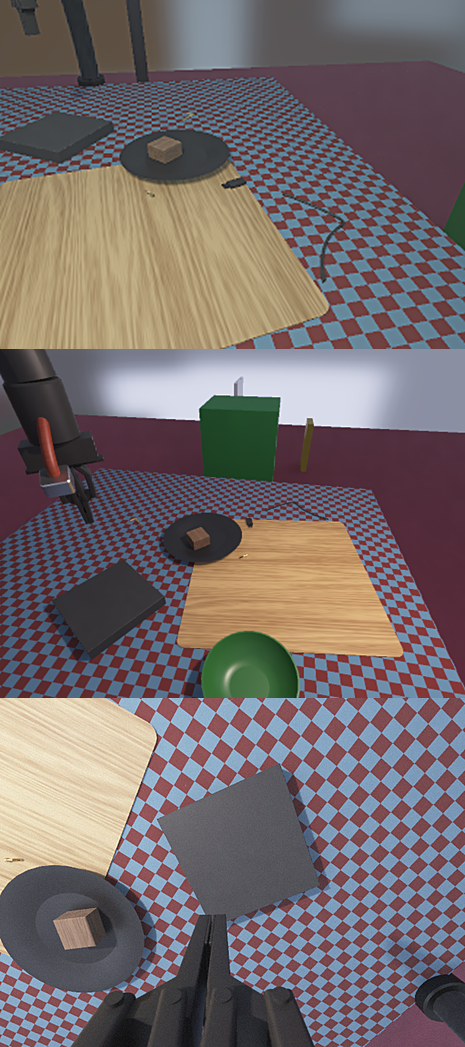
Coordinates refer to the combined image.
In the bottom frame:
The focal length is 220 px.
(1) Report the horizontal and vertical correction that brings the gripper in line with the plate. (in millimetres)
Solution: left by 306 millimeters, then down by 153 millimeters
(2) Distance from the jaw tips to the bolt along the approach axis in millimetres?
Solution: approx. 233 millimeters
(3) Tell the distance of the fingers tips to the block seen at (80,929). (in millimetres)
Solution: approx. 315 millimeters
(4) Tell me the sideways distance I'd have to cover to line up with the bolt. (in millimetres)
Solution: left by 316 millimeters
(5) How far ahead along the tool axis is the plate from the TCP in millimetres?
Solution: approx. 234 millimeters
